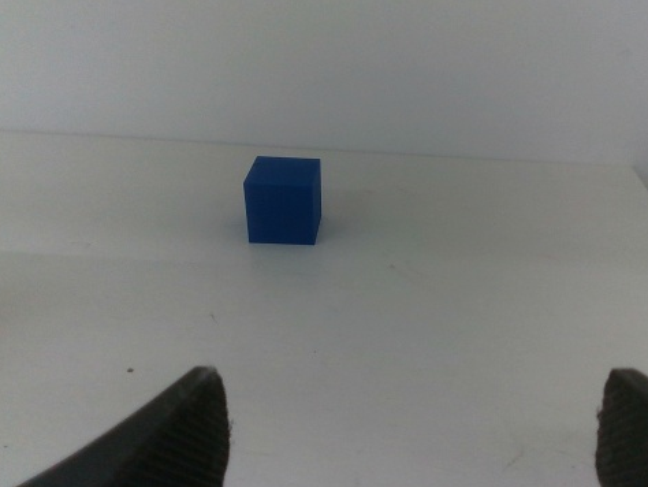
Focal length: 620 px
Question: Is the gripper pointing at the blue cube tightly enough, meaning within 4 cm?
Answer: No.

